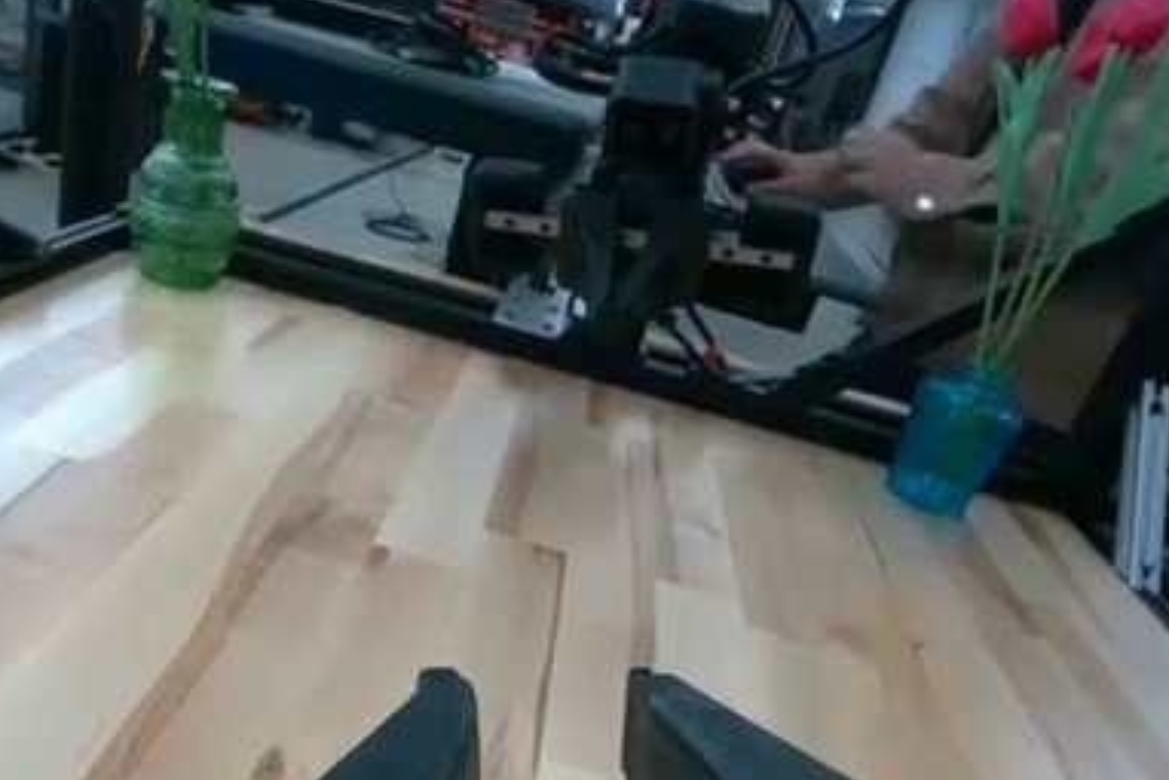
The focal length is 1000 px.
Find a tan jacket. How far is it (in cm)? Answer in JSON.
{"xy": [1081, 347], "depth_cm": 69.9}
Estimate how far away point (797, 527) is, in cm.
58.5
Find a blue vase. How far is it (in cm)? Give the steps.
Pixel: (965, 420)
Edges: (932, 511), (984, 367)
Span in the image = √((984 − 932)² + (511 − 367)²) = 153 px
True span ≈ 9.8 cm
Depth = focal length × true span ÷ span in the image = 1000 × 9.8 ÷ 153 = 64.1 cm
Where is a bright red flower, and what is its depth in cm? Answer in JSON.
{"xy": [1149, 26], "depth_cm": 55.3}
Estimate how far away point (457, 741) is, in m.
0.085
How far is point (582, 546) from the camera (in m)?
0.494
